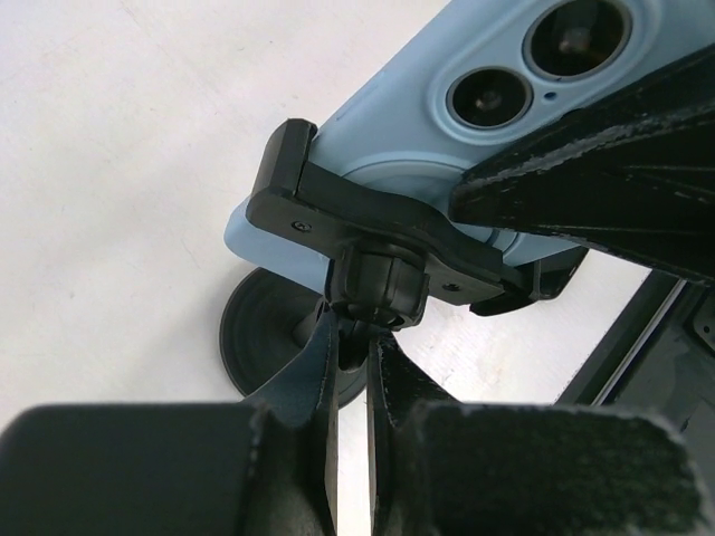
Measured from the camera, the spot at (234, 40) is 32.1 centimetres away.
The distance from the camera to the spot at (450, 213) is 11.7 centimetres.
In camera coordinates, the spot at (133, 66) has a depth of 30.4 centimetres.
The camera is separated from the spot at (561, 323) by 34.3 centimetres.
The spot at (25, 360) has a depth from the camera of 26.8 centimetres.
